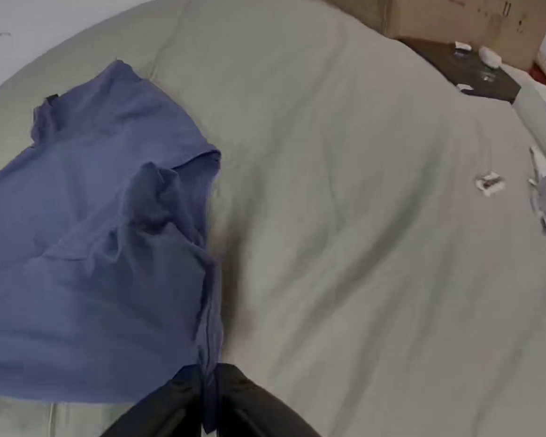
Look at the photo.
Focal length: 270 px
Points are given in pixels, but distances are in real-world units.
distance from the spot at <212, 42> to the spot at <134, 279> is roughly 39.2 centimeters
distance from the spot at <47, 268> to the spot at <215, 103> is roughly 25.1 centimeters
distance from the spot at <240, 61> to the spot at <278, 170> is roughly 20.3 centimeters
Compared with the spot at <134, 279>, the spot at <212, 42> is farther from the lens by 20.7 centimeters.
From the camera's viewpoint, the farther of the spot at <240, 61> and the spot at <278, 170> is the spot at <240, 61>.
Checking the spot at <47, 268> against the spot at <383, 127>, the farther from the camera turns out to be the spot at <383, 127>.
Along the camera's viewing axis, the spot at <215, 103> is 28.6 centimeters out.
